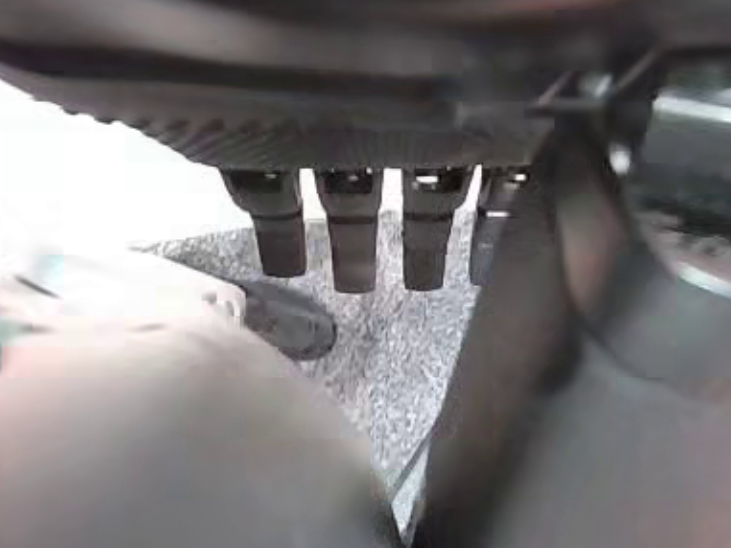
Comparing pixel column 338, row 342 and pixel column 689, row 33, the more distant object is pixel column 338, row 342.
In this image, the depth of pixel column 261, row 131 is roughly 3.0 inches.
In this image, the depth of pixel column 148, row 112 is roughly 2.7 inches.
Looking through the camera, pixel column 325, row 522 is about 3.0 inches away.
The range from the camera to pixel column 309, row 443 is 3.3 inches.
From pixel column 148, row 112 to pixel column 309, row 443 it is 1.9 inches.
